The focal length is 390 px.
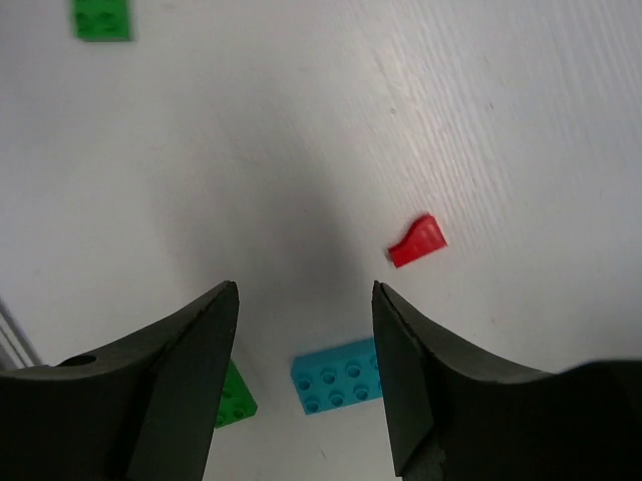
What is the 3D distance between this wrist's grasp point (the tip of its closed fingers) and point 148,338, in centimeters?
6.8

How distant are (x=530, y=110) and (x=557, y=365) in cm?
15.8

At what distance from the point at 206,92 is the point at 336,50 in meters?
0.078

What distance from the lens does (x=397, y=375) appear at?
0.104m

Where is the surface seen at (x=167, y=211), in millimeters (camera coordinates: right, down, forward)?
(-96, -22, 244)

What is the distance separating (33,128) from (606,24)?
1.082ft

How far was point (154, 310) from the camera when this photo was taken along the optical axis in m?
0.261

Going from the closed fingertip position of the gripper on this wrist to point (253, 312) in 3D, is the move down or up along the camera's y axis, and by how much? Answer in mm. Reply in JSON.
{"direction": "down", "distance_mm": 26}

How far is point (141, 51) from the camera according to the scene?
0.224m

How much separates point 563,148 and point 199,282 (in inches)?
9.07

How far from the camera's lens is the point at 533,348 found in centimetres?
24.5

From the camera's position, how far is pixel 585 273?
232 millimetres

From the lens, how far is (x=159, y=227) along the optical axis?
247 millimetres

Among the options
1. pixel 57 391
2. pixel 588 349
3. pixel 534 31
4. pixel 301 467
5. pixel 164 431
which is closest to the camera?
pixel 57 391

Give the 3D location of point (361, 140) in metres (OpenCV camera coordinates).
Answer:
(0.023, -0.061, 0.225)

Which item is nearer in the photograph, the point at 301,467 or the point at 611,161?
the point at 611,161

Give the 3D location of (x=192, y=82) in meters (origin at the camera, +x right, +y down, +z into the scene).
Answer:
(-0.075, -0.095, 0.225)

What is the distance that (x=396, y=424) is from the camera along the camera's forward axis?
10.5 cm

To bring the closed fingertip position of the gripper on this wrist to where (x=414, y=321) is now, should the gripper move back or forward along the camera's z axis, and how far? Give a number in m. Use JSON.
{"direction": "back", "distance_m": 0.045}

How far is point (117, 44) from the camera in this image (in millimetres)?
224

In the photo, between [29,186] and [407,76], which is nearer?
[407,76]

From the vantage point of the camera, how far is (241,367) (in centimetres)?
26.5

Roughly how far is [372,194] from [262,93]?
0.086 metres

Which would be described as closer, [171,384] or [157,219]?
[171,384]

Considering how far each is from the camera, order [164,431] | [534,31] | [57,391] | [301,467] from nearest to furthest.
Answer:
[57,391]
[164,431]
[534,31]
[301,467]

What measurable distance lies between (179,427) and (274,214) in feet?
0.532

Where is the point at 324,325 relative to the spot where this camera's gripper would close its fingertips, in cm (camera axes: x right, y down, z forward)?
(0.8, 3.4, 10.4)
